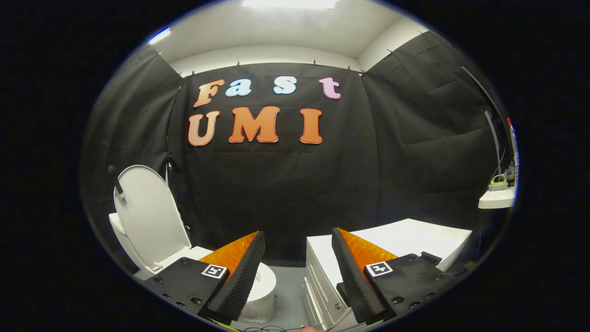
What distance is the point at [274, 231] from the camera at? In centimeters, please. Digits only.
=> 105.0
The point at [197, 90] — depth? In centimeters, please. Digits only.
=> 103.3
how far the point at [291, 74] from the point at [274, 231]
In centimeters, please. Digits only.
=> 156.3
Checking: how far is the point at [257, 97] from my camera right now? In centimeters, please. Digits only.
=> 106.8
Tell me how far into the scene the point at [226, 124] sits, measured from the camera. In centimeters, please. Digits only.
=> 104.8
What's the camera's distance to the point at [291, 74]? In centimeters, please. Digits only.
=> 109.8
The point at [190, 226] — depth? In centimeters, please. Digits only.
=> 105.6
